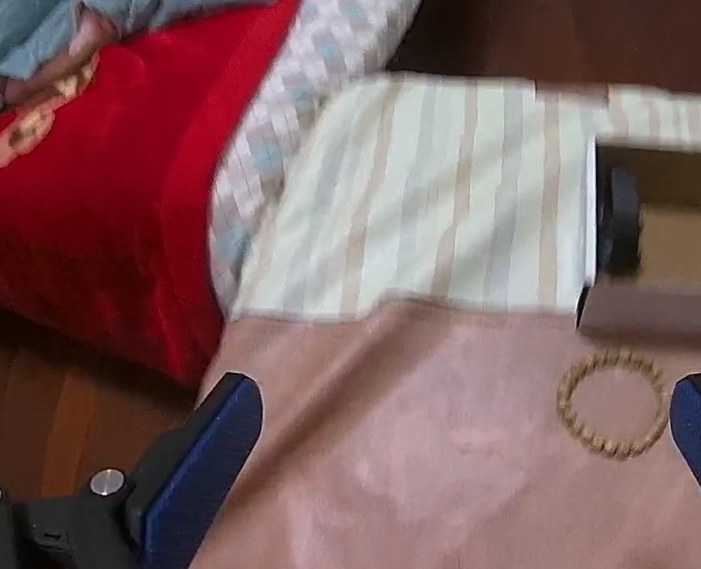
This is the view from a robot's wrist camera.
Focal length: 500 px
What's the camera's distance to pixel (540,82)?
105.5 centimetres
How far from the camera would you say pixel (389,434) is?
31.6 centimetres
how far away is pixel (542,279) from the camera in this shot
33.9 centimetres
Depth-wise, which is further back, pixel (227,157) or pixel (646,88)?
Pixel (646,88)
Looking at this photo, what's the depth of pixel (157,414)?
88.8 centimetres
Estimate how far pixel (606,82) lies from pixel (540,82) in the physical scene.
16.6 centimetres
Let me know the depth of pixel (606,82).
100.7 centimetres
